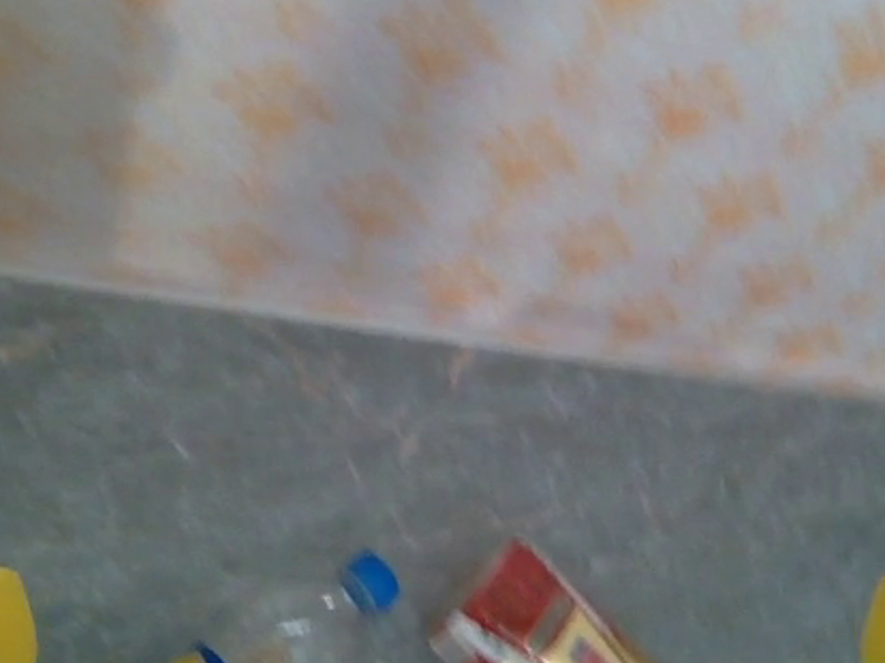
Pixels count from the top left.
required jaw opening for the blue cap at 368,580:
3.1 cm
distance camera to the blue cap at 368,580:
42.9 cm
